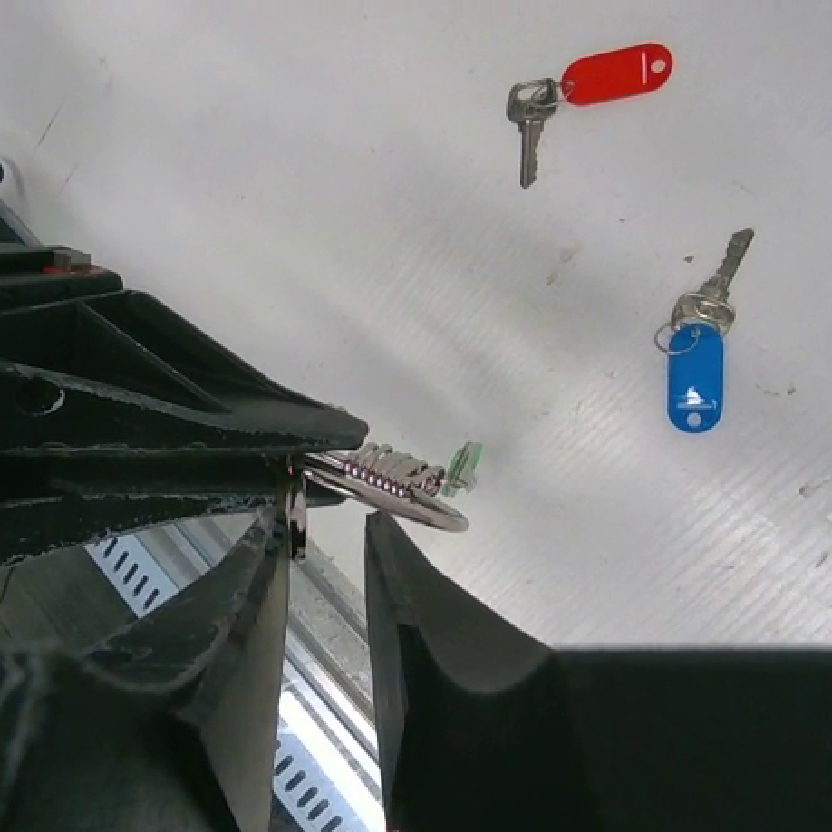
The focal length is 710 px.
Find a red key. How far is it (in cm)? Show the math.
Location: (635, 71)
Opposite edges: (611, 51), (622, 97)
Span in pixels = √((622 - 611)² + (97 - 51)²) = 47 px
Real span ≈ 2.2 cm
Distance = focal length × real span / span in pixels = 710 × 2.2 / 47 = 33.2 cm
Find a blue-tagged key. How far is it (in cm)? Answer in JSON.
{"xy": [704, 316], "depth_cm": 31.3}
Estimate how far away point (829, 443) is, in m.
0.29
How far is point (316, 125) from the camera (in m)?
0.40
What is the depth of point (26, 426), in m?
0.14
